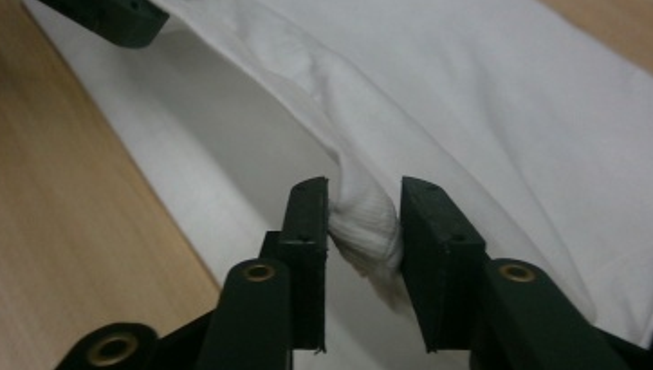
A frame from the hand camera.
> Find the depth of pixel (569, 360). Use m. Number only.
0.050
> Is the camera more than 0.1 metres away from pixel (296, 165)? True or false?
true
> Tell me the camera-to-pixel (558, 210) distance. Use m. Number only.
0.169
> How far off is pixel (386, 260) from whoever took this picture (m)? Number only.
0.094
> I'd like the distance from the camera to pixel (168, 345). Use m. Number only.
0.061
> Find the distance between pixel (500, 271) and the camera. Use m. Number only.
0.070
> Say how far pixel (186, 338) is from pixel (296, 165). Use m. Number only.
0.114
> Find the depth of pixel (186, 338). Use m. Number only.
0.063
